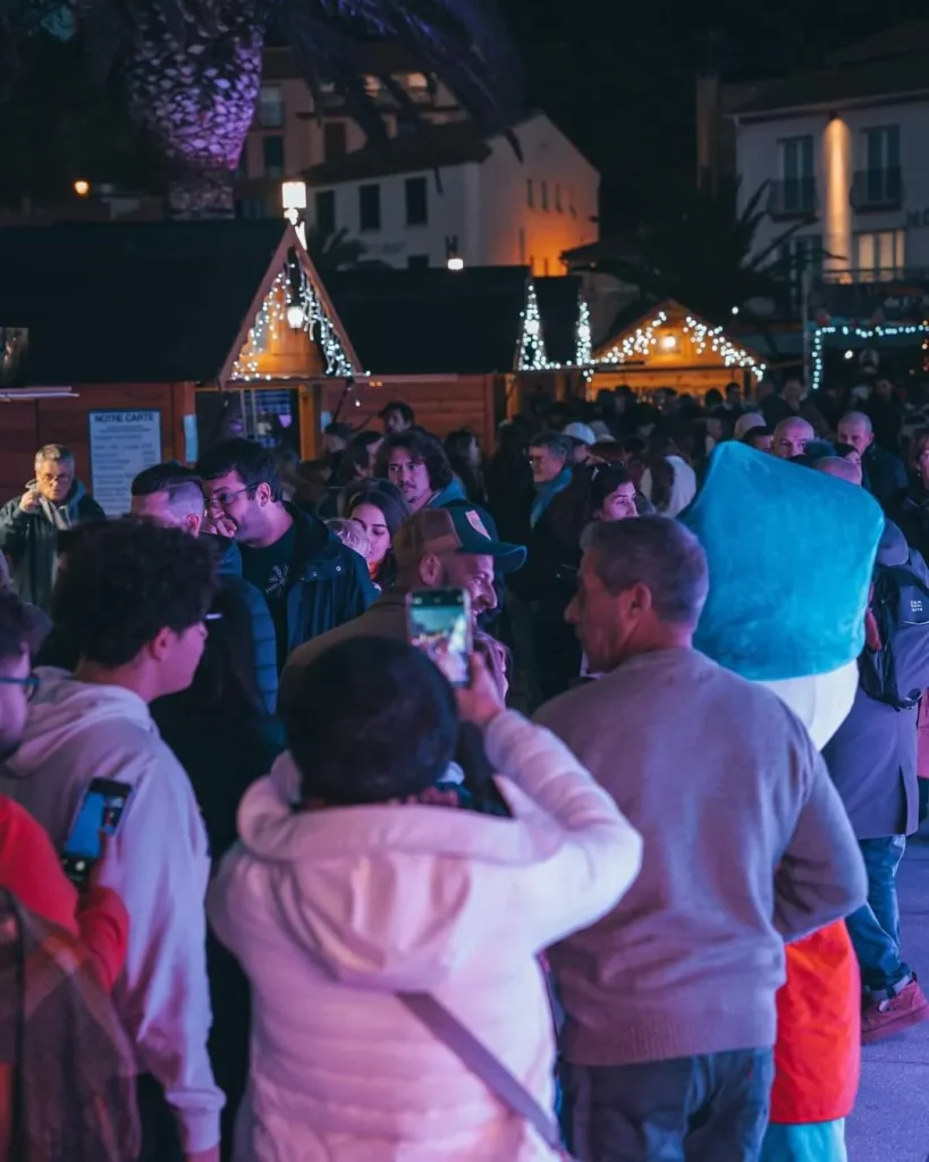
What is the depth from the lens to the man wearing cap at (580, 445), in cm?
1157.0
